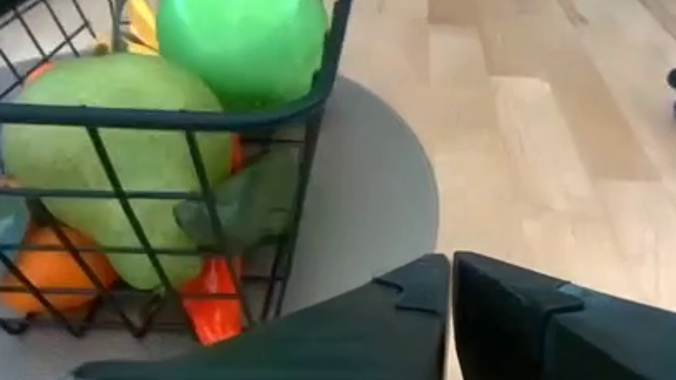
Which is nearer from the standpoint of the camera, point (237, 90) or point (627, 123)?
point (237, 90)

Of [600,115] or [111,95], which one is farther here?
[600,115]

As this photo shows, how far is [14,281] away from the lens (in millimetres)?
233

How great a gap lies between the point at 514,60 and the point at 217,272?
0.35 metres

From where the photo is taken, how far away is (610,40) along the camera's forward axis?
495mm

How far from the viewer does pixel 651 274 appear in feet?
0.85

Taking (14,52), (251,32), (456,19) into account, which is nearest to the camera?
(251,32)

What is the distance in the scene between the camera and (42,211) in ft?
0.71

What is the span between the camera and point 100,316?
0.25 metres

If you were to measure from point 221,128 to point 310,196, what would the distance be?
16.6cm

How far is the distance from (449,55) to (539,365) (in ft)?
1.42

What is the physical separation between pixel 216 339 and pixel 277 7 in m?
0.15

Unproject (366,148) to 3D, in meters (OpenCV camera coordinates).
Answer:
(0.020, -0.027, 0.348)

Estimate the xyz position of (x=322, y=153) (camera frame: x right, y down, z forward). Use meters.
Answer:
(-0.009, -0.023, 0.343)

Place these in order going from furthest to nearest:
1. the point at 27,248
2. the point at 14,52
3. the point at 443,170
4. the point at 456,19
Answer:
the point at 456,19, the point at 14,52, the point at 443,170, the point at 27,248

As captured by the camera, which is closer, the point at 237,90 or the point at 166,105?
the point at 166,105

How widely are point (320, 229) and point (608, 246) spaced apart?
0.513 ft

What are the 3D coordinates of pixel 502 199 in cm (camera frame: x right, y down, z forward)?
(9.8, 0.6, 30.9)

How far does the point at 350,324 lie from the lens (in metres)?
0.06

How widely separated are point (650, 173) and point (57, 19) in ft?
1.49

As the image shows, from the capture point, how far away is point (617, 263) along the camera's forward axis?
266mm

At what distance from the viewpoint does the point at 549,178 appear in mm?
325

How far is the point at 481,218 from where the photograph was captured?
0.30m
